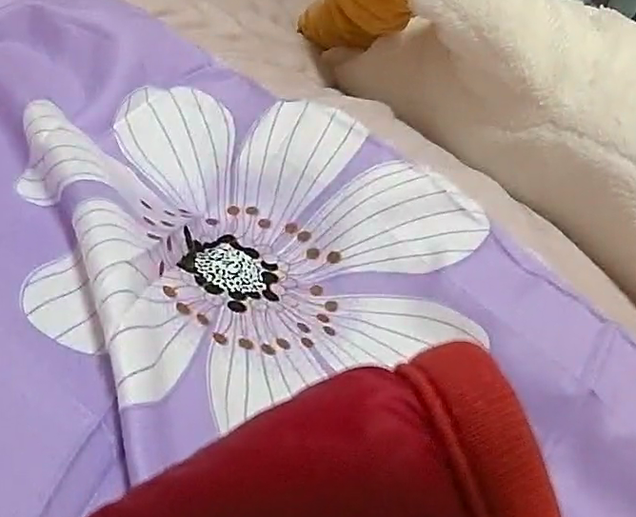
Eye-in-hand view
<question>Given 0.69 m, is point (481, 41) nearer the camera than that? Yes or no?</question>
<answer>yes</answer>
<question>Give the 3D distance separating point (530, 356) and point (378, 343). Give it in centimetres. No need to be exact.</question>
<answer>That's roughly 7 cm.</answer>
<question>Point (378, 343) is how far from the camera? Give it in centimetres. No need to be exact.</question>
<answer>That's 26 cm.</answer>
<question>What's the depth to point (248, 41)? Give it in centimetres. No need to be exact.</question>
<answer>It's roughly 39 cm from the lens.</answer>
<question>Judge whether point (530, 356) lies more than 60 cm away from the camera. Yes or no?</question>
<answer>no</answer>
